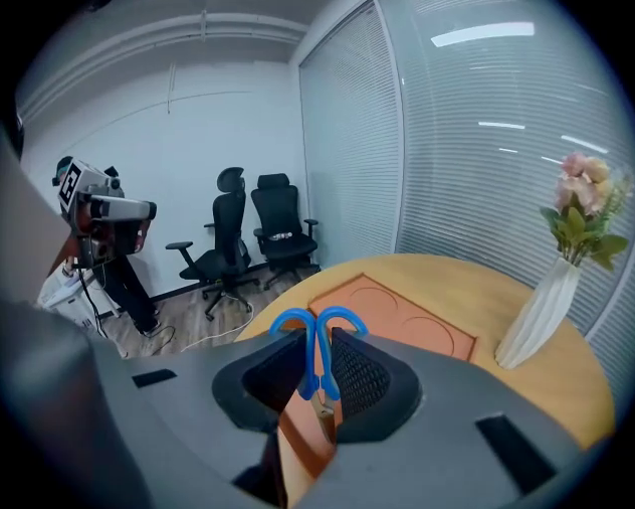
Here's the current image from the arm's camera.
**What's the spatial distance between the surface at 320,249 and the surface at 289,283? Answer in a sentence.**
It's about 0.51 metres.

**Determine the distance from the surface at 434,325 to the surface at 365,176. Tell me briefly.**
Approximately 0.96 metres.

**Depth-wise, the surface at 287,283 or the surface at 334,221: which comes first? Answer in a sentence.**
I'd say the surface at 334,221.

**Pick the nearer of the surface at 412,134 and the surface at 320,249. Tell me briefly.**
The surface at 412,134, by the look of it.

